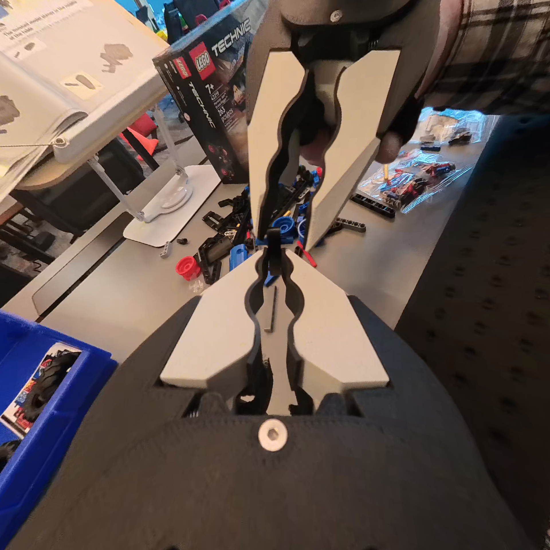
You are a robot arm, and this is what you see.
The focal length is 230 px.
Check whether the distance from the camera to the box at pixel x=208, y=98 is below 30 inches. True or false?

True

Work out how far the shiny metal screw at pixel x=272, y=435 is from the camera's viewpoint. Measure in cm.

About 5.2 centimeters.

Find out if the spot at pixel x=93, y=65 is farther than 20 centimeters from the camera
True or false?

True

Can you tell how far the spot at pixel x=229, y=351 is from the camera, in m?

Roughly 0.072 meters from the viewpoint.

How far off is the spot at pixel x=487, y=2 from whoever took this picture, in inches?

Roughly 6.2 inches from the viewpoint.

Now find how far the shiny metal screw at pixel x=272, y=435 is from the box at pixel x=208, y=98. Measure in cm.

It's about 39.5 centimeters.

